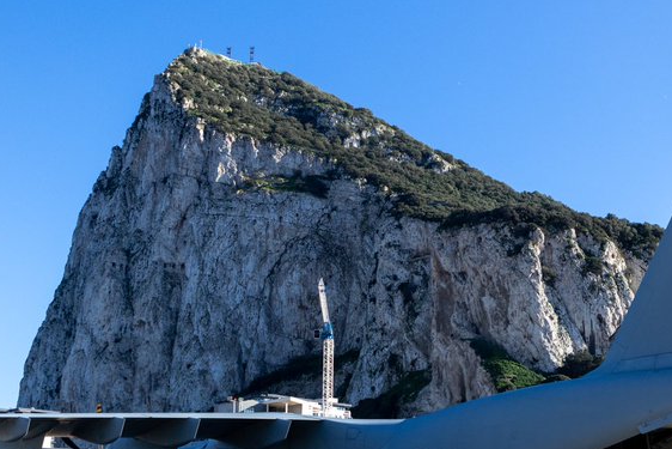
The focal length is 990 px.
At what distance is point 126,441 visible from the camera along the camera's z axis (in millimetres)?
22015

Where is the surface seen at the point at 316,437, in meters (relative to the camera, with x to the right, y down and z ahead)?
(-0.43, 4.70, 21.71)

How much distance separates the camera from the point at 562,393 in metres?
16.5

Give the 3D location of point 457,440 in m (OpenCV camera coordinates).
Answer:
(2.25, 3.99, 18.04)

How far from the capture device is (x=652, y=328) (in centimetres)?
1553

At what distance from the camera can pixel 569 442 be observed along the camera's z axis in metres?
16.1

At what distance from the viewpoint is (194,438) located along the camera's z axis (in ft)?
65.6

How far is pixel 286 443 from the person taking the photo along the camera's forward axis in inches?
881

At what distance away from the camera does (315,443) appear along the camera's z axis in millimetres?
21705

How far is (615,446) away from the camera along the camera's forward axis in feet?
52.8

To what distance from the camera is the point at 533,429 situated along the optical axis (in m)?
16.6

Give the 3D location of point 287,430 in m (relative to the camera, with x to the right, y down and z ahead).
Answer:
(-1.03, 4.45, 21.31)
